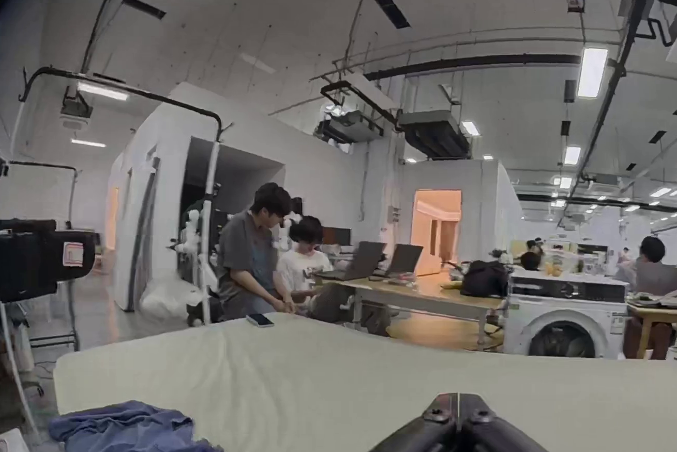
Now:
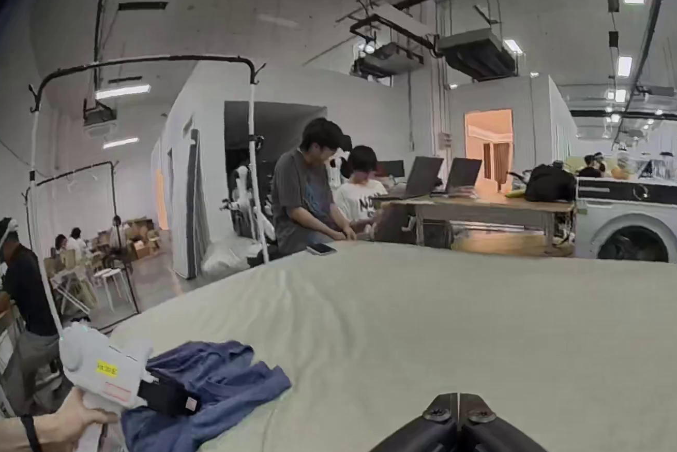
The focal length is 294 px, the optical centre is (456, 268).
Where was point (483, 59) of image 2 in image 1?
[440, 139]
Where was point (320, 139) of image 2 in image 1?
[271, 204]
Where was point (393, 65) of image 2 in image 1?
[355, 133]
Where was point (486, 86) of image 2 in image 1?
[440, 165]
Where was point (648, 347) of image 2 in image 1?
[557, 447]
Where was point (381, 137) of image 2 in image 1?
[333, 204]
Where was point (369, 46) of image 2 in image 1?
[335, 110]
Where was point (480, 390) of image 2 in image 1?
out of view
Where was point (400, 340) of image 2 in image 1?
[329, 431]
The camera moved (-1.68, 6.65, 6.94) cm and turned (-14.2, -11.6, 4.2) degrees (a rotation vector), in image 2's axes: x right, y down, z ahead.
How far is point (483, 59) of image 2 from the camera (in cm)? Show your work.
Same point in image 1: (440, 139)
Lens distortion: too large to triangulate
Estimated depth ≈ 444.1 cm
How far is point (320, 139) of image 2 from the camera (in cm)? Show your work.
Same point in image 1: (271, 204)
Lens distortion: too large to triangulate
Estimated depth ≈ 148.2 cm
